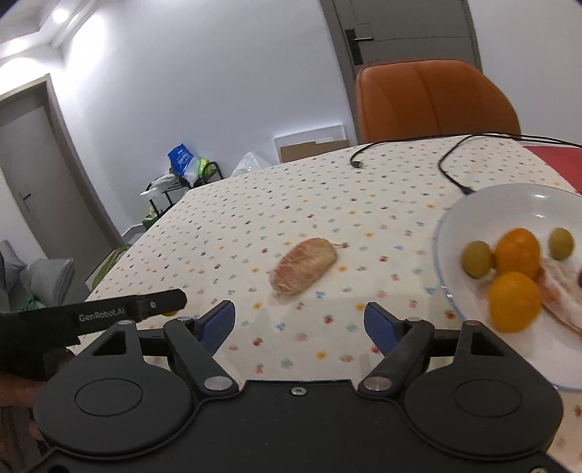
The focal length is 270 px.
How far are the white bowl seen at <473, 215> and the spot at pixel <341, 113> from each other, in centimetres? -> 153.9 centimetres.
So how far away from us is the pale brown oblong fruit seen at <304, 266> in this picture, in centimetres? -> 23.6 centimetres.
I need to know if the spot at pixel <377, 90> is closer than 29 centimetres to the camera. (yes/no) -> No.
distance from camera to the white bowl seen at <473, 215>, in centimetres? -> 19.8 centimetres.
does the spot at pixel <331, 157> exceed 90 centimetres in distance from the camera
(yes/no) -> No.
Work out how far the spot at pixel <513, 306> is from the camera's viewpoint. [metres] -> 0.119 metres.
